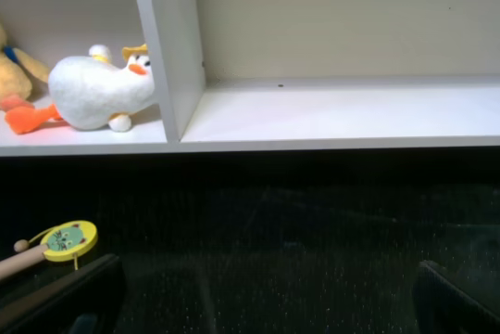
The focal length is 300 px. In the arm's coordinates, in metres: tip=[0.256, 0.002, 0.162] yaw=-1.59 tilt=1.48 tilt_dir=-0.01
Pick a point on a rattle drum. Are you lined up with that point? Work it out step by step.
Rattle drum: at (56, 242)
Going straight down, the gripper lands: below the picture
Gap right in the picture ~ -0.219 m
Gap up in the picture ~ 0.136 m
Picture right, in the arm's axes = (cos(yaw), sin(yaw)) = (cos(-1.59), sin(-1.59)) = (-0.019, -1.000)
Picture up, in the arm's axes = (-sin(yaw), cos(yaw)) = (1.000, -0.019)
Move = gap right * picture right + gap up * picture up = -0.219 * (-0.019, -1.000) + 0.136 * (1.000, -0.019) = (0.140, 0.216) m
Goal = tip + move = (0.256, 0.002) + (0.140, 0.216) = (0.396, 0.218) m
Distance to move = sqrt(0.140**2 + 0.216**2) = 0.257 m
Lined up (within 0.02 m)? 0.257 >= 0.02, so no
